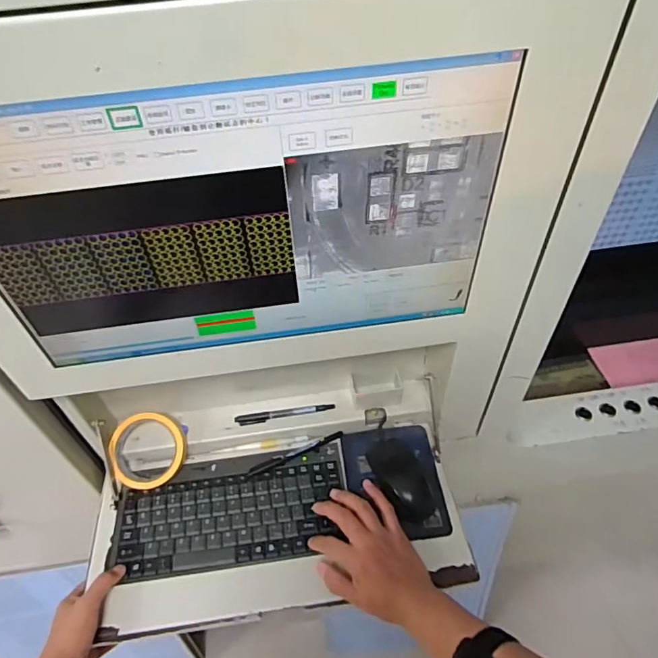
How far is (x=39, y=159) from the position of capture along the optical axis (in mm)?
314

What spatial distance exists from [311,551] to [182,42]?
0.543 m

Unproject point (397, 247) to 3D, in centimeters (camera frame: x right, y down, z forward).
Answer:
(6.0, -7.2, 41.9)

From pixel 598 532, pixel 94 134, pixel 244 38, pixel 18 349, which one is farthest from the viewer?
pixel 598 532

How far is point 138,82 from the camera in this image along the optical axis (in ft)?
0.918

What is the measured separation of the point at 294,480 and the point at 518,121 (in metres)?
0.502

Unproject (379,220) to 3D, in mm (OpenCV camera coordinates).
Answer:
(41, -91, 395)

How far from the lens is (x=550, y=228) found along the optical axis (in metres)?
0.428

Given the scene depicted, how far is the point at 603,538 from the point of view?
5.066 ft

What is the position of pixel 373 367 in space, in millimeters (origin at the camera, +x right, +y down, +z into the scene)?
(62, 50, 675)

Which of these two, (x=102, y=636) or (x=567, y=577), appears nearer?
(x=102, y=636)

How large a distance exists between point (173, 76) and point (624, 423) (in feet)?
2.603

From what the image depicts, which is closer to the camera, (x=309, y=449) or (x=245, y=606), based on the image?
(x=245, y=606)

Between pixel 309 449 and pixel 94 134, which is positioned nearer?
pixel 94 134

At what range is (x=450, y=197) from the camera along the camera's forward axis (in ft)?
1.268

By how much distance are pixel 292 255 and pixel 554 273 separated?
0.257 metres

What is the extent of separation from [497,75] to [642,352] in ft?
2.992

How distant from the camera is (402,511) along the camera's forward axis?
605mm

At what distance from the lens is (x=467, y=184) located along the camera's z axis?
379 millimetres

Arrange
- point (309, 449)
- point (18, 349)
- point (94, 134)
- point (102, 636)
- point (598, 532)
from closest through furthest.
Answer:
1. point (94, 134)
2. point (18, 349)
3. point (102, 636)
4. point (309, 449)
5. point (598, 532)

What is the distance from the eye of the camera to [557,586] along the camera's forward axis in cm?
162.0

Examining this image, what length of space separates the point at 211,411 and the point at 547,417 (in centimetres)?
51.6

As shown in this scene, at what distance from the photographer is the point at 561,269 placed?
18.42 inches
